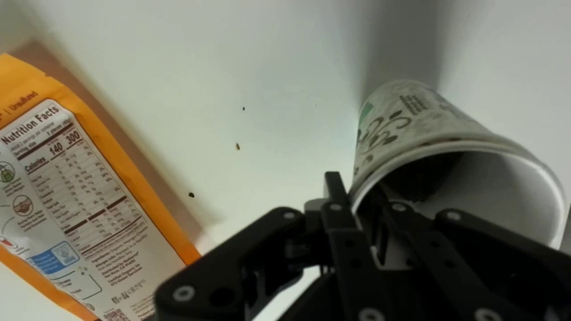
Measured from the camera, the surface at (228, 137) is 24.7 cm away.
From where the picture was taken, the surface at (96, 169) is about 22.3 cm away.
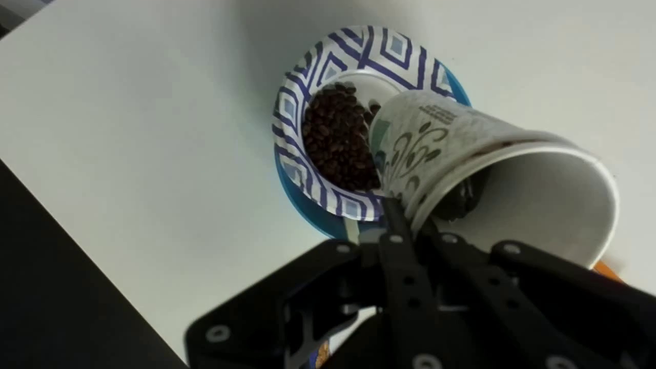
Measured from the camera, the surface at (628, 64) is 40.3 cm away.
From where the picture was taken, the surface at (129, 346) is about 37.7 cm away.
